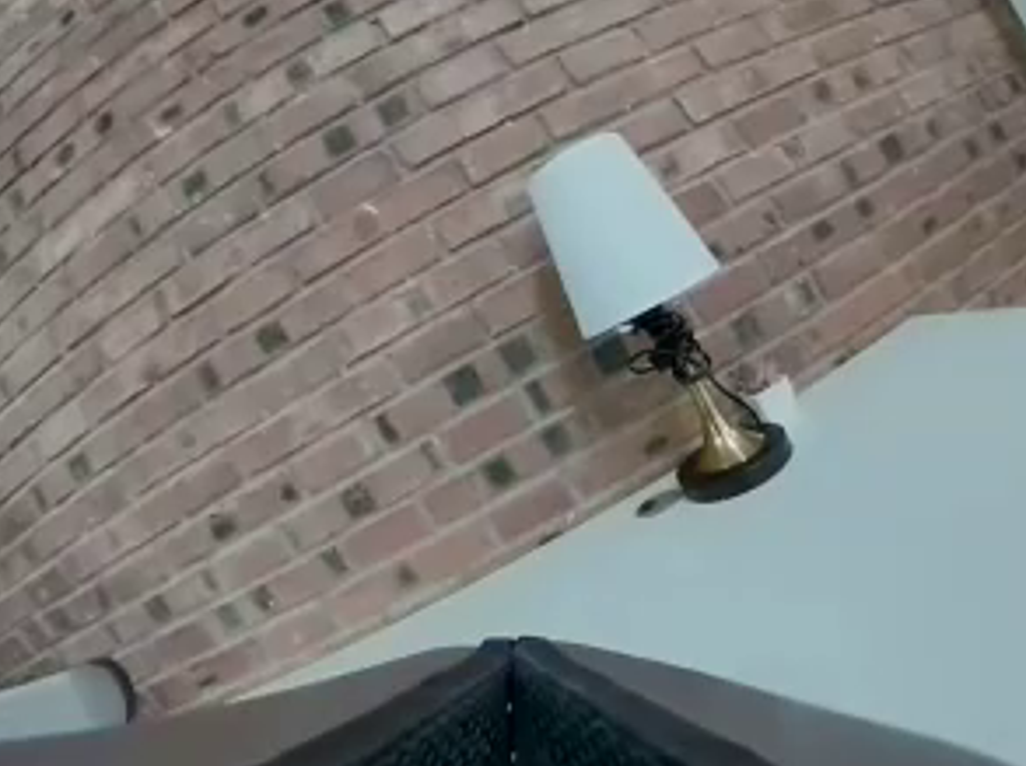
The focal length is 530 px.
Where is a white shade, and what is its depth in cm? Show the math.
Position in the image: (625, 250)
Endpoints: (552, 257), (668, 199)
Size in the image = √((668 - 552)² + (257 - 199)²) = 130 px
Real size ≈ 12.8 cm
Depth = focal length × real size / size in the image = 530 × 12.8 / 130 = 52.2 cm
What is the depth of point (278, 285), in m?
0.639
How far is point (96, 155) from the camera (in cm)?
61.4
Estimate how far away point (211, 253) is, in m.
0.632
